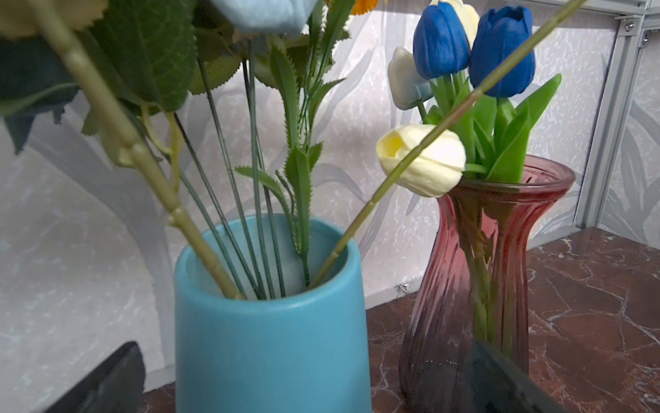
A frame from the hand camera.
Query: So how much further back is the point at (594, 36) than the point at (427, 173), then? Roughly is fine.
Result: about 439 millimetres
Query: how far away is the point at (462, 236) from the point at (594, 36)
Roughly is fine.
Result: about 598 millimetres
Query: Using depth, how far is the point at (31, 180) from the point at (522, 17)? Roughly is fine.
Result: about 370 millimetres
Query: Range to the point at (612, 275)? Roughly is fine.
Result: about 545 millimetres
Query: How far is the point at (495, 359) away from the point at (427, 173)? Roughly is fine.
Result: about 87 millimetres
